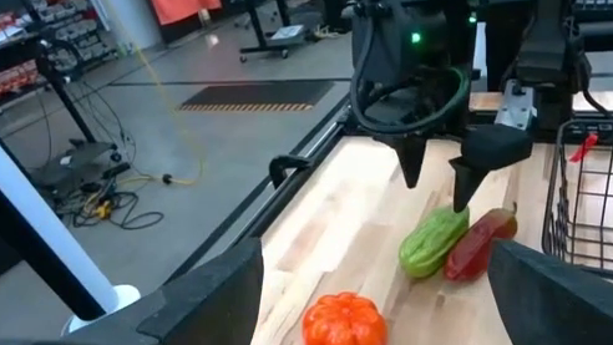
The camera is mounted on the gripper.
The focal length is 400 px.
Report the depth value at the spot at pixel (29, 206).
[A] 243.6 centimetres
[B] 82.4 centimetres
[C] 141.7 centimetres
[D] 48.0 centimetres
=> [C] 141.7 centimetres
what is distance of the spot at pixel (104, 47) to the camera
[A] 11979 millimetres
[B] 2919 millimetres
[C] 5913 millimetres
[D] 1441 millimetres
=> [C] 5913 millimetres
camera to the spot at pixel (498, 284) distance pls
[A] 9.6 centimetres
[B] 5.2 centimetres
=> [A] 9.6 centimetres
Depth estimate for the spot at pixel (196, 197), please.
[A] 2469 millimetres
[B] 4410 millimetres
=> [A] 2469 millimetres
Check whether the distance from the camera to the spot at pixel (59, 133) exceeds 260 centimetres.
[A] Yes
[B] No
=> [A] Yes
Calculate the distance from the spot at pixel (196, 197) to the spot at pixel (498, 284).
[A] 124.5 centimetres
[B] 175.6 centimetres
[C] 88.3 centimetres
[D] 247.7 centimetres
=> [D] 247.7 centimetres
